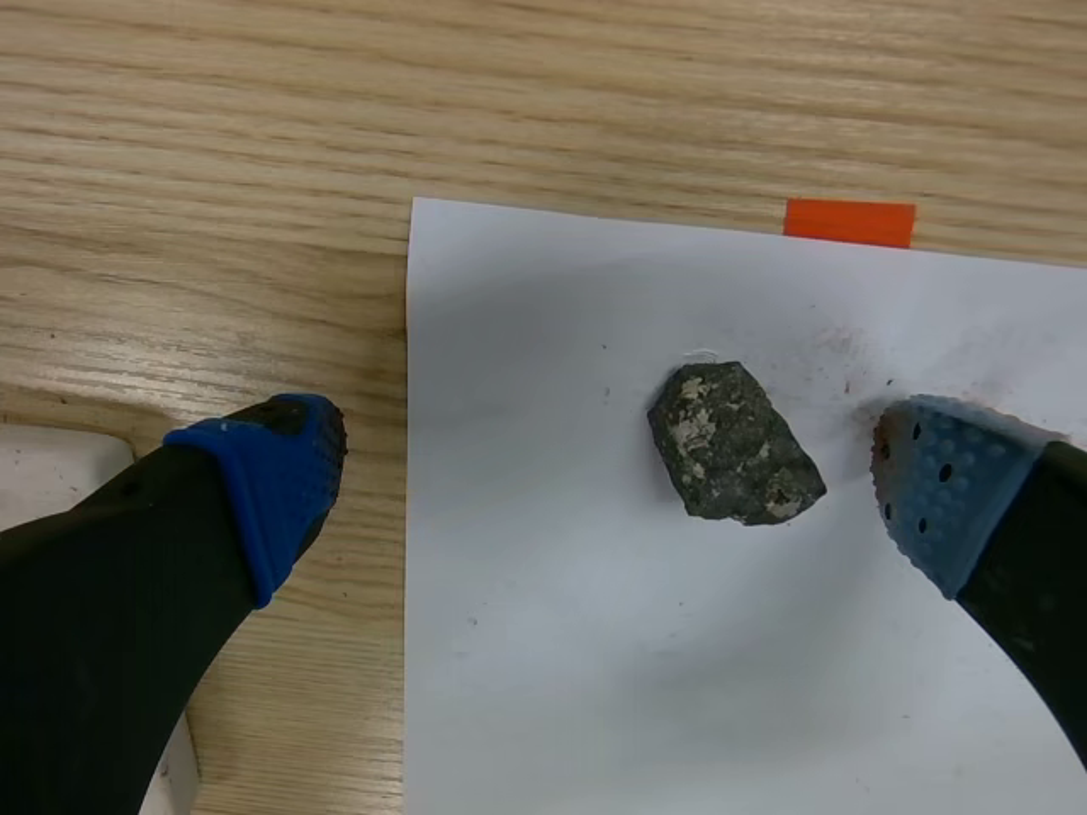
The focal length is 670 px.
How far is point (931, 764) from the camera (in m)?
0.150
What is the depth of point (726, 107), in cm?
10.2
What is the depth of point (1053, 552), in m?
0.074
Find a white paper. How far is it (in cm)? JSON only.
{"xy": [620, 654], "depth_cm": 14.4}
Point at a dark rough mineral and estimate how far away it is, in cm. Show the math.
Location: (737, 466)
Edge pixels: (689, 365), (768, 523)
Span in pixels = √((768 - 689)² + (523 - 365)²) = 177 px
Actual span ≈ 2.9 cm
Distance from the camera = focal length · actual span / span in pixels = 670 · 2.9 / 177 = 11.0 cm
